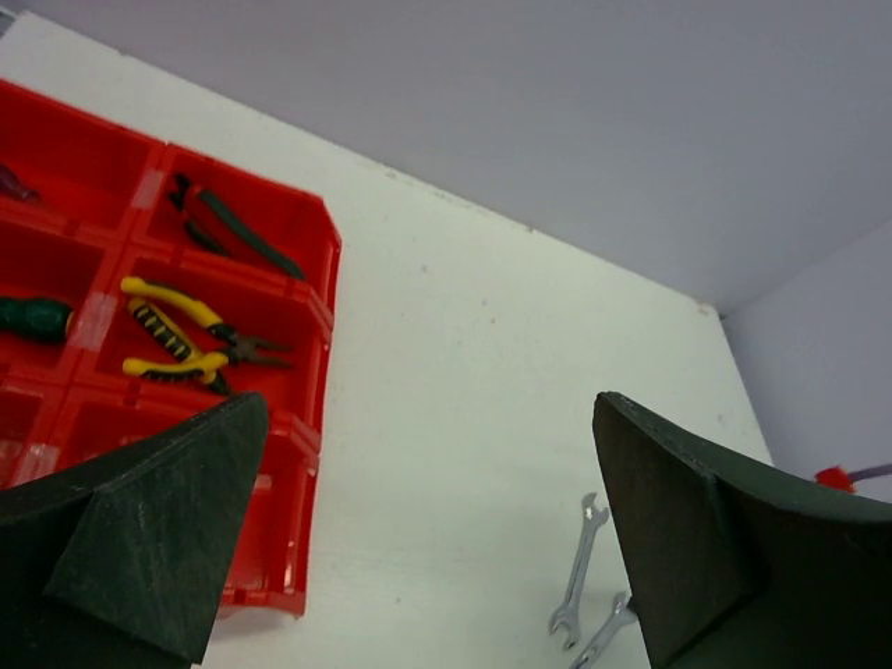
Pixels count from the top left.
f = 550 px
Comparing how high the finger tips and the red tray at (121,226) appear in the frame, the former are lower.
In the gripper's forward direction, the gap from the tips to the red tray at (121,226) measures 23.7 cm.
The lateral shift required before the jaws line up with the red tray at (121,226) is 23.6 cm left.
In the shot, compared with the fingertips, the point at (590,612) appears lower.
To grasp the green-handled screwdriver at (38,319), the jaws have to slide left.
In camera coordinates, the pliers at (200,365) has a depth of 40.2 cm.
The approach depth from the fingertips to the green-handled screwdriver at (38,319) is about 17.1 cm.
